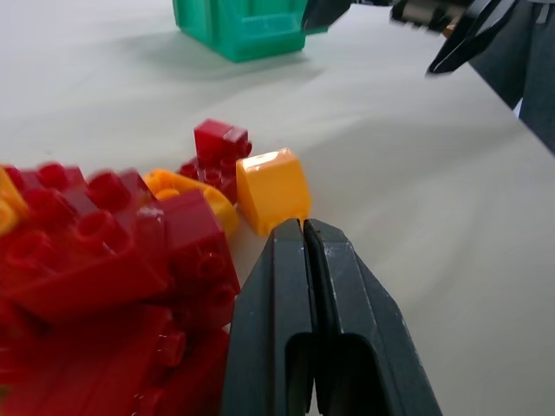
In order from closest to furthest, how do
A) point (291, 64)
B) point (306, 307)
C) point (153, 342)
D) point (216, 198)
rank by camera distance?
point (306, 307) → point (153, 342) → point (216, 198) → point (291, 64)

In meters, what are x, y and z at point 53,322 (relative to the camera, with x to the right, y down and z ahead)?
(-0.061, 0.031, 0.091)

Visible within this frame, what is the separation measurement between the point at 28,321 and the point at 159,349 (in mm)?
34

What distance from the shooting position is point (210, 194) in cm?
15.4

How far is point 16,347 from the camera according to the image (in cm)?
8.8

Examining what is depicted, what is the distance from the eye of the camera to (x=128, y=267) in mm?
84

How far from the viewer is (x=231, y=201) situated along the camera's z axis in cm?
17.7

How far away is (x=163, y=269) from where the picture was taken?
0.09 meters

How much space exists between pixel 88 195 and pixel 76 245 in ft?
0.06

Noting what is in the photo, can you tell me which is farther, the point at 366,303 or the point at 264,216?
the point at 264,216

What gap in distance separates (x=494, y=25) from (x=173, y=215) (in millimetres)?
218

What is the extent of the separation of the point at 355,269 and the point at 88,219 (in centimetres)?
6.5

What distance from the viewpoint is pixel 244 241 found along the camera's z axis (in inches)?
6.55

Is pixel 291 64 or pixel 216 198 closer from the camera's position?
pixel 216 198

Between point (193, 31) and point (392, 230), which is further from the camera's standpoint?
point (193, 31)

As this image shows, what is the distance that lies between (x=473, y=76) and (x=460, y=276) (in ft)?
1.05

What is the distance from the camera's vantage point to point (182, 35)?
407mm

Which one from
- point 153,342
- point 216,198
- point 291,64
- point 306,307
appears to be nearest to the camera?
point 306,307

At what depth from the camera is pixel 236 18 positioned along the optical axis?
0.31m

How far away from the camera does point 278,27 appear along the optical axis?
0.33m

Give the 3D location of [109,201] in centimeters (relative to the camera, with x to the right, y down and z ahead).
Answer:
(-4.8, -0.2, 9.8)

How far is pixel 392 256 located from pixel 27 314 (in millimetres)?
139

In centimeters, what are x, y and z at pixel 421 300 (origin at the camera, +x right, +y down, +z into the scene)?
(6.0, 3.8, 14.2)
